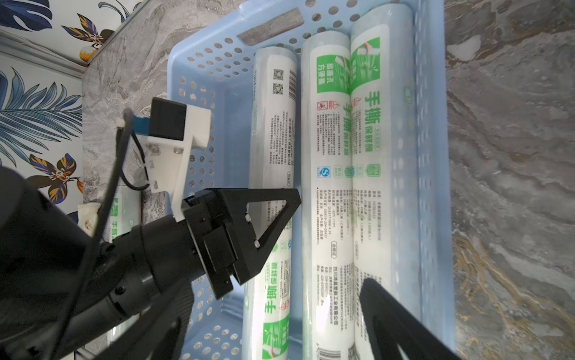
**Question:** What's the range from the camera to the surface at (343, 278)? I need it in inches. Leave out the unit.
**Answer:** 6.8

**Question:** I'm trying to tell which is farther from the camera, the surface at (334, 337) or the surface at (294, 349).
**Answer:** surface at (294, 349)

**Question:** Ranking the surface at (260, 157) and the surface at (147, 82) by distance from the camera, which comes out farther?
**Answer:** surface at (147, 82)

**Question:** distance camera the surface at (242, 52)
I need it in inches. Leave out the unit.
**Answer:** 9.0

